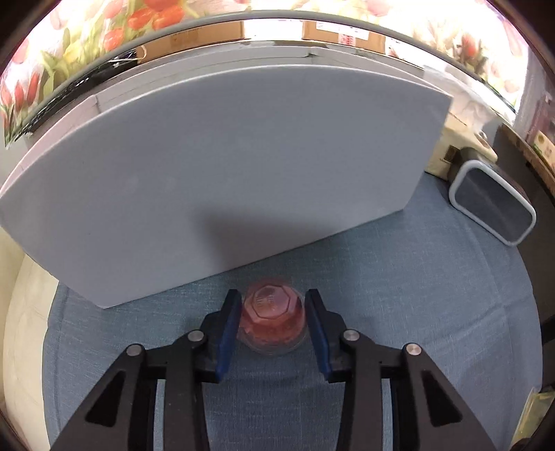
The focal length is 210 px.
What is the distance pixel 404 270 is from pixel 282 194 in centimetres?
11.4

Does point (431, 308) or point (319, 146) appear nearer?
point (319, 146)

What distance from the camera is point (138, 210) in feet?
0.257

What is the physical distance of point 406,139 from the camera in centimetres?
10.3

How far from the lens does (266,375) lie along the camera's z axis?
10.6 centimetres

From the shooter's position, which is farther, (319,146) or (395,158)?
(395,158)

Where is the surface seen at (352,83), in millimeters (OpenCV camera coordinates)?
(33, -65, 67)

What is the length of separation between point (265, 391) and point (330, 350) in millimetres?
59

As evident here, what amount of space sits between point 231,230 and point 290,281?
54 millimetres

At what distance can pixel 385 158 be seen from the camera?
11.2 cm

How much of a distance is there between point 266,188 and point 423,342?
14.5 cm

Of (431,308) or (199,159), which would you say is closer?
(199,159)

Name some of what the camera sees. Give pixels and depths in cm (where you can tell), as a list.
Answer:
- blue woven tablecloth (416,295): 13.0 cm
- dark rounded-rectangle speaker (492,207)
- white box (222,180): 8.6 cm
- red jelly cup (272,322): 10.4 cm

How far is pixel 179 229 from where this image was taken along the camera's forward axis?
0.319 ft

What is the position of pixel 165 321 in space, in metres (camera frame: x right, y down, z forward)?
(-0.073, 0.055, 0.123)

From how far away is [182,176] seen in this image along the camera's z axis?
0.250ft

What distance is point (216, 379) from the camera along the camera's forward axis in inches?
2.54

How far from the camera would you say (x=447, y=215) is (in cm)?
17.6
